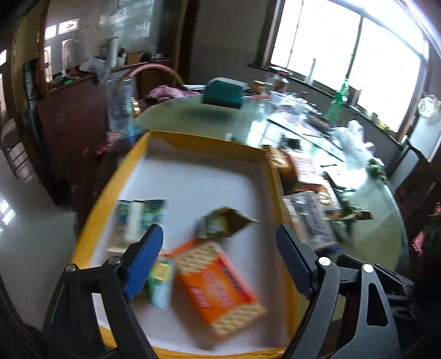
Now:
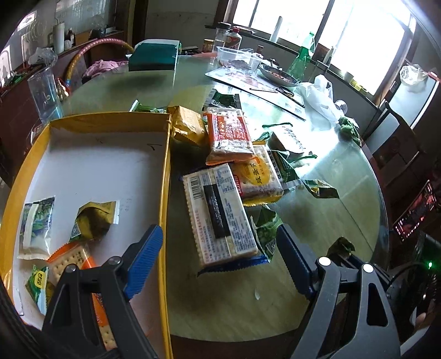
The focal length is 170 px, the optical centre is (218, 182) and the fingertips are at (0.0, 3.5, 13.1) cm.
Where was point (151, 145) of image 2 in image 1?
[249, 171]
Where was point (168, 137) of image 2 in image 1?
[273, 168]
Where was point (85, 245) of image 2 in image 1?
[215, 242]
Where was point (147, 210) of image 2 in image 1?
[259, 218]
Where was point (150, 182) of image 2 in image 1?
[256, 199]
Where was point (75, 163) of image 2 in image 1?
[179, 174]
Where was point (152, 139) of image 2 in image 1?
[249, 167]
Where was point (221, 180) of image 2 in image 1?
[308, 201]
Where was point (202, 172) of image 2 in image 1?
[294, 195]
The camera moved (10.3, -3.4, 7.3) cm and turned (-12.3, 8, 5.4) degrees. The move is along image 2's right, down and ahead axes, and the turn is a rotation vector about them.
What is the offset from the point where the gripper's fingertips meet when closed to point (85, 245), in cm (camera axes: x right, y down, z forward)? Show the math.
In image 1: (215, 242)
Lens distortion: too large to triangulate
Estimated depth ~ 12.1 cm
Right of the camera ~ -13.2 cm
Down from the camera ~ 6.3 cm
From the fingertips = (right, down, depth) - fingertips = (-13.2, 6.3, 12.1) - (0.0, 3.5, 13.1) = (-13.2, 2.8, -1.0) cm
Between the fingers? no
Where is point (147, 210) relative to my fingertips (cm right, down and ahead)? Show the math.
In image 1: (259, 218)
Lens distortion: small
Without the rotation = (259, 218) rotated by (12.3, -8, -5.4) degrees = (235, 178)
Parallax in x = 235 - 147 = 88 px
Pixels from centre = 235 - 218 = 17 px
Depth = (focal length * move right - pixels from centre * move ahead) / parallax = (170 * 10.3 - 17 * 7.3) / 88 = (1751 - 124.1) / 88 = 1626.9 / 88 = 18.5 cm
Right of the camera ~ -8.3 cm
Down from the camera ~ 3.3 cm
From the fingertips = (right, down, depth) - fingertips = (-8.3, 3.3, 18.5) - (0.0, 3.5, 13.1) = (-8.3, -0.2, 5.4) cm
Between the fingers? no
